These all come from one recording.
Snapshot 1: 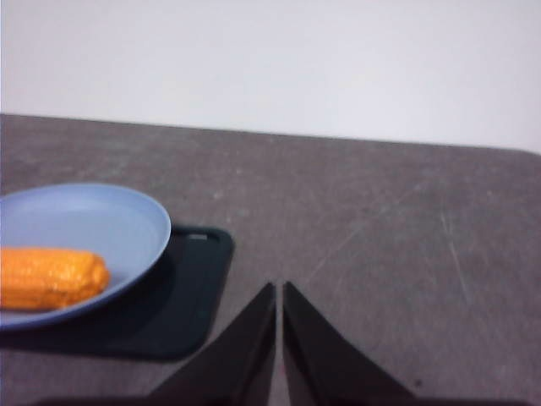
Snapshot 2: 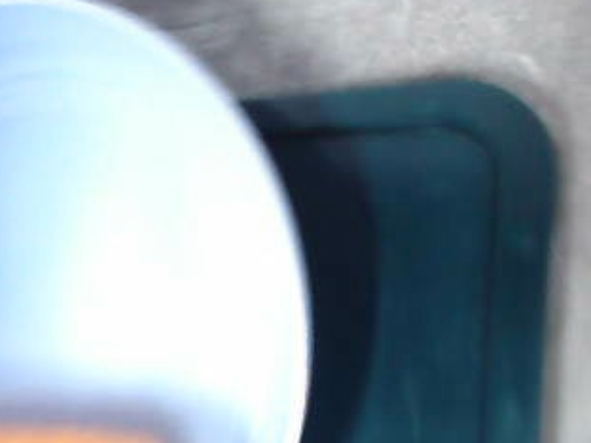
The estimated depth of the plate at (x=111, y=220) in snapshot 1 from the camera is 40.0cm.
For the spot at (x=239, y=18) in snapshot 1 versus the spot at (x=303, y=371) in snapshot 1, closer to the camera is the spot at (x=303, y=371) in snapshot 1.
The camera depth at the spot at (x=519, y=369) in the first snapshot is 27.8cm.
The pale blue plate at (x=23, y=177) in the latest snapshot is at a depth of 27.2cm.
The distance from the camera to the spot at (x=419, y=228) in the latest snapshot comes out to 22.1cm.
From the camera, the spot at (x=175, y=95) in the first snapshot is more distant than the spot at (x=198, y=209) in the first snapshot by 26.7cm.
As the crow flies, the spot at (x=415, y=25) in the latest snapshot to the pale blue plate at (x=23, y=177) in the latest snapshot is 13.0cm.
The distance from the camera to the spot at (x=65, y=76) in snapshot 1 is 71.6cm.
